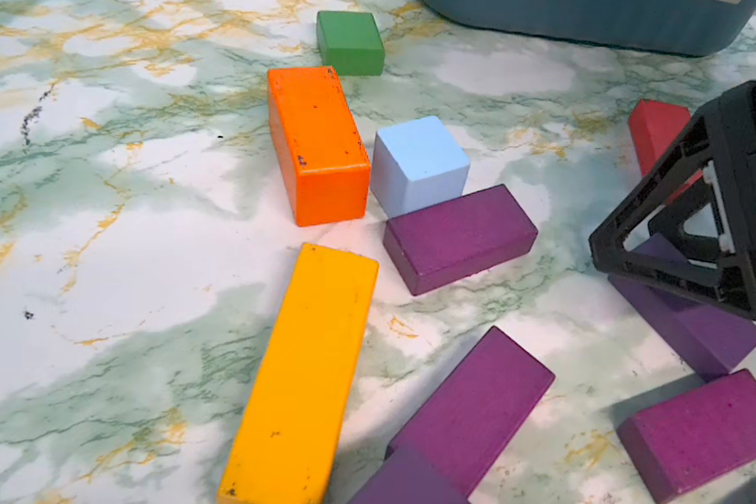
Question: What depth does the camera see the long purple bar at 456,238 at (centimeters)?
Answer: 23.6

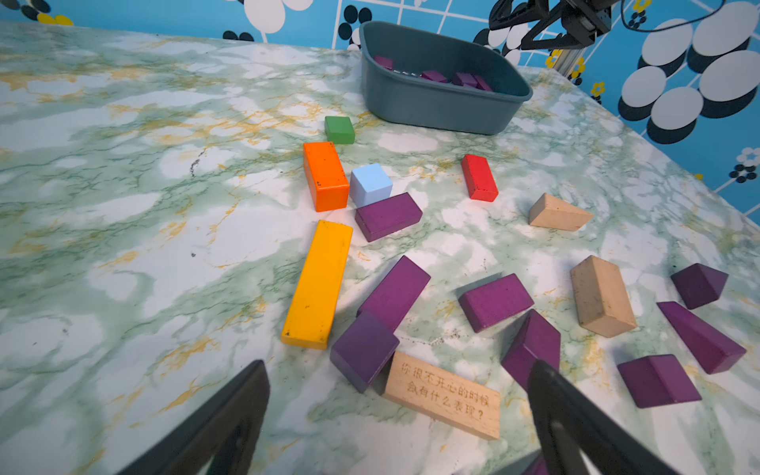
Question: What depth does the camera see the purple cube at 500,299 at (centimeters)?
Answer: 22.4

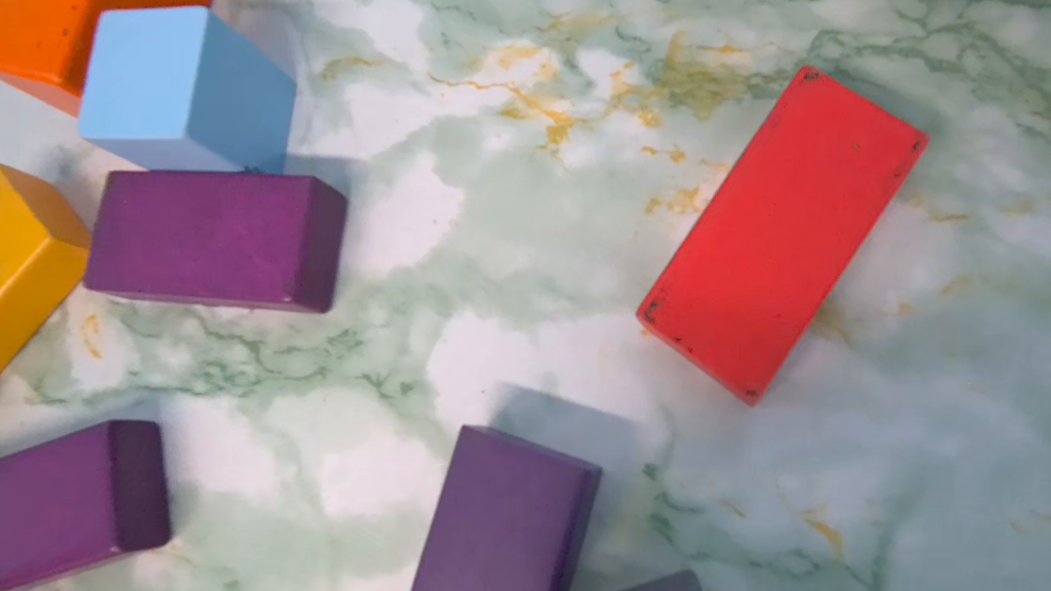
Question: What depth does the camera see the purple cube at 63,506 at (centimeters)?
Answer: 14.4

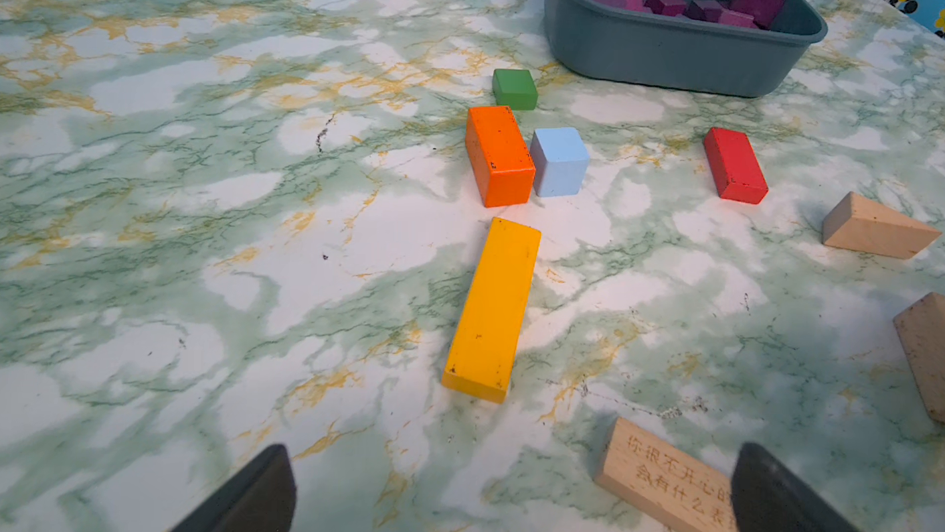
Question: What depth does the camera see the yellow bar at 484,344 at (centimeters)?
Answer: 21.2

